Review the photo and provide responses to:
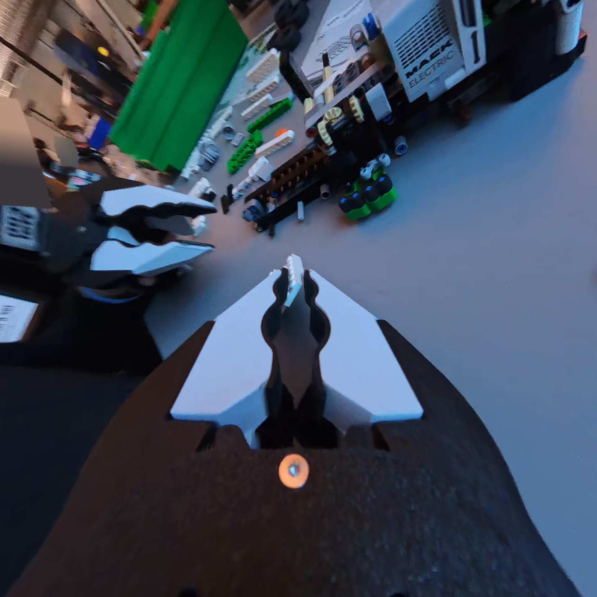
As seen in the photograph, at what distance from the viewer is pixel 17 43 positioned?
4.390 metres

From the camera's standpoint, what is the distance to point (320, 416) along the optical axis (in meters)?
0.142

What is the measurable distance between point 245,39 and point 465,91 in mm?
499

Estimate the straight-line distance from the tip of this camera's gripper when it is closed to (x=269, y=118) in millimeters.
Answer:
242

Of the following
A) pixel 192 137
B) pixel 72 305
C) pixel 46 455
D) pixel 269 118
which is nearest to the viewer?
pixel 46 455

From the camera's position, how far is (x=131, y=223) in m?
0.219

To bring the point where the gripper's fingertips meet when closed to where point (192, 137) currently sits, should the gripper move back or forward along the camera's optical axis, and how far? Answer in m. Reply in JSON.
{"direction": "forward", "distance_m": 0.302}

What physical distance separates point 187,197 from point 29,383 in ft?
0.814

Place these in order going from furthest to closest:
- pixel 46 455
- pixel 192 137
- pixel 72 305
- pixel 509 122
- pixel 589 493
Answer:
pixel 192 137 → pixel 72 305 → pixel 46 455 → pixel 509 122 → pixel 589 493

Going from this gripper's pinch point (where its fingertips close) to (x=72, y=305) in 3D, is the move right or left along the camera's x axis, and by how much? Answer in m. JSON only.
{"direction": "left", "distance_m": 0.291}

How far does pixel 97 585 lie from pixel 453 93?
0.723 ft

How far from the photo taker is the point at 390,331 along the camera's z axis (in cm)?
9.0

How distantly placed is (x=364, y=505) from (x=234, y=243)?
25.1cm

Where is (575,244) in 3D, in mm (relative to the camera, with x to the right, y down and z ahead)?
(107, -21, 97)

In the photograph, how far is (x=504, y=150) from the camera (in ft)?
0.404

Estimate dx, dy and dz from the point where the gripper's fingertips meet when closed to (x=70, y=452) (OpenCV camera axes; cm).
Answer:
(-18.9, 14.3, 5.6)

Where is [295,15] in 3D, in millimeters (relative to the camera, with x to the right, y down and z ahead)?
(-3, -352, 312)

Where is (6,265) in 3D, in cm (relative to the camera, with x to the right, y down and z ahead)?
(-63.2, -7.2, 54.2)

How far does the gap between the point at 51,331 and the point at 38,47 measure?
764.9cm

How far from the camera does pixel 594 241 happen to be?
9.4cm

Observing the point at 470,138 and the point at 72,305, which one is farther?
the point at 72,305

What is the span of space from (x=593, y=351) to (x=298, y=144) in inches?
9.89

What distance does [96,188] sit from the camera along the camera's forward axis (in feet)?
0.712

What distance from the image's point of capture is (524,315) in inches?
3.95

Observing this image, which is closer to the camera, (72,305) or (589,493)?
(589,493)

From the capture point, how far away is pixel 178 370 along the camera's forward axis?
0.075 m

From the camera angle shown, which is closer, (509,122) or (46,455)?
(509,122)
